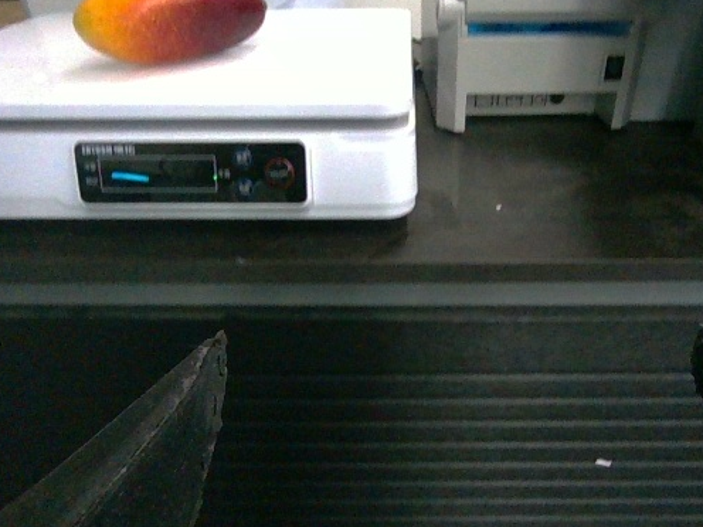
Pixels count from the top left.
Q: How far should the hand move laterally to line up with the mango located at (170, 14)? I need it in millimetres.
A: For the mango located at (170, 14): 156 mm to the left.
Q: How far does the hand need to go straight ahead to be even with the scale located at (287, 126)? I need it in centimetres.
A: That'd be 22.8 cm.
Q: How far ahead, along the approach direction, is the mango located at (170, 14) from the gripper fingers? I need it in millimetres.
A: Roughly 294 mm ahead of the tips.
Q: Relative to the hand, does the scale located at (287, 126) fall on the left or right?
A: For the scale located at (287, 126), it's left.
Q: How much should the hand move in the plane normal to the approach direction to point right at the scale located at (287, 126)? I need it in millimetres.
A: To line the gripper up with the scale located at (287, 126) in its own frame, it should move 75 mm to the left and 43 mm down.
